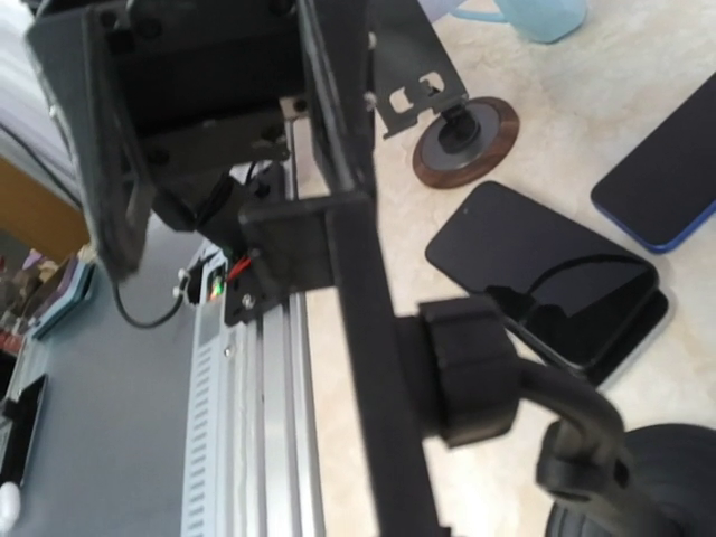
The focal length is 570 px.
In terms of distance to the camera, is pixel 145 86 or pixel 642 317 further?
pixel 642 317

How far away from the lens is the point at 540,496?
0.268m

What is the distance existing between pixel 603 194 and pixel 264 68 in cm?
24.2

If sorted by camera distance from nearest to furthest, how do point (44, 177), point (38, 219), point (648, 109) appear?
point (648, 109) → point (44, 177) → point (38, 219)

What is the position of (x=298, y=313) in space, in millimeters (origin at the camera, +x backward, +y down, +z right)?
(-460, 36, -44)

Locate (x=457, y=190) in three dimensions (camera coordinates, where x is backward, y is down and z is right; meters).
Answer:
(-0.426, -0.059, 0.079)

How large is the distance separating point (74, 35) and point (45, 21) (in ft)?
0.035

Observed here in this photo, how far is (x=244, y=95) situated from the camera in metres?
0.177

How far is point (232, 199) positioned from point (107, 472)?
28.7cm

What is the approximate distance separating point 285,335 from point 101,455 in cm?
24.8

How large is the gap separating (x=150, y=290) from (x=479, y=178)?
0.416 metres

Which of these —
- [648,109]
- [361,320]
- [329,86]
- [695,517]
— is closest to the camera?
[361,320]

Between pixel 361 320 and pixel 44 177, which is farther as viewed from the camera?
pixel 44 177

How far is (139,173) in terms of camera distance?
0.163 m

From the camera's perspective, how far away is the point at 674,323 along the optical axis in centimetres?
27.1

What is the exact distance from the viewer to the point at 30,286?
2.880 ft

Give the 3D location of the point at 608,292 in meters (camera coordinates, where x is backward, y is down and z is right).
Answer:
(-0.289, 0.013, 0.136)

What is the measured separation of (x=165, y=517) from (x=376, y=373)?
0.414m

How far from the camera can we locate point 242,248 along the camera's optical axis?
53.0cm

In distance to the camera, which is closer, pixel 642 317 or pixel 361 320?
pixel 361 320

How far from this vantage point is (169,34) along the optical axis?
158 millimetres

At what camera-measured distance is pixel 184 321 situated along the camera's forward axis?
22.20 inches

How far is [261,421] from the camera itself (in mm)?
420
